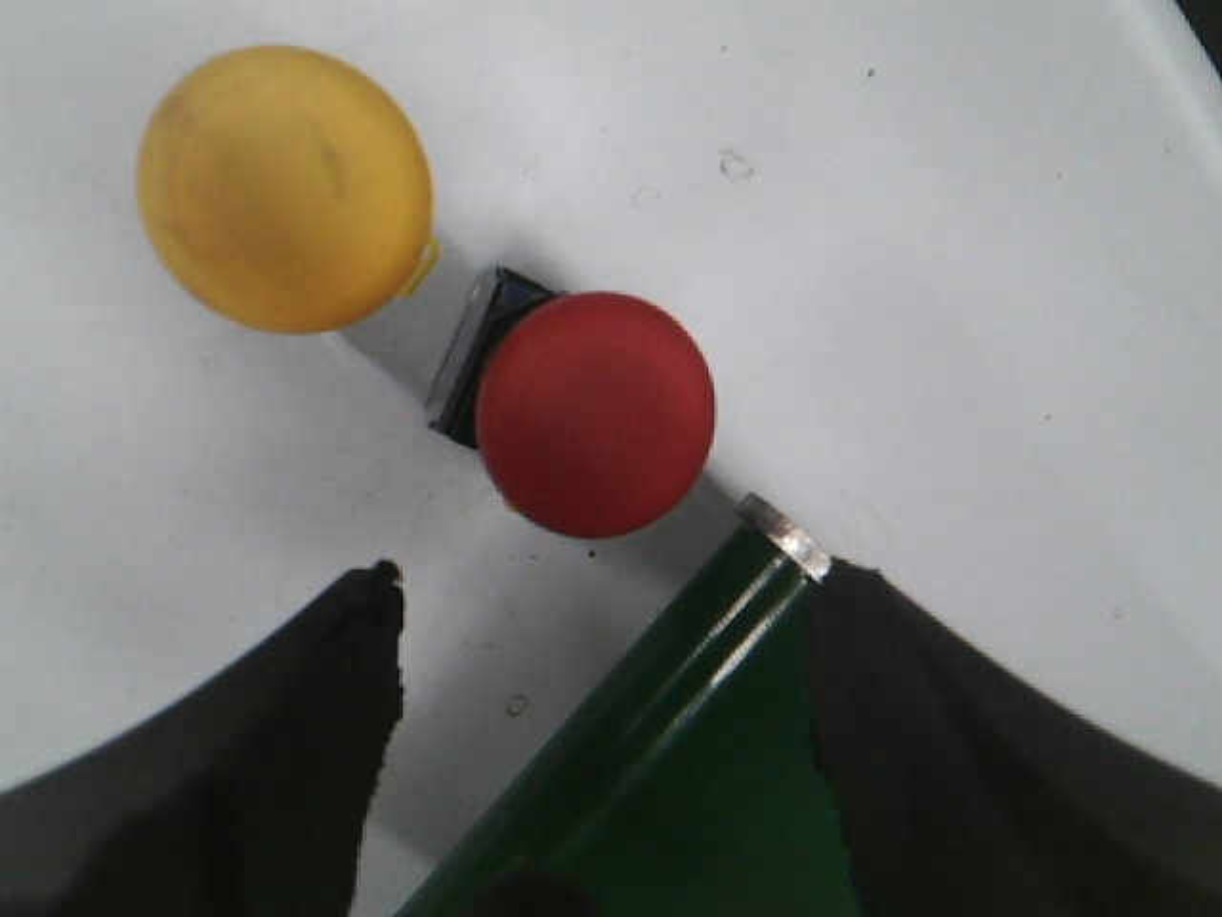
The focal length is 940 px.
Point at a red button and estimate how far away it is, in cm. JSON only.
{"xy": [596, 390], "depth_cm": 14.4}
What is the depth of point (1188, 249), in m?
0.27
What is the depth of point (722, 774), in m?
0.17
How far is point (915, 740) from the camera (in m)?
0.09
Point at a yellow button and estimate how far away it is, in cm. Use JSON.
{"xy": [287, 190], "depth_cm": 12.8}
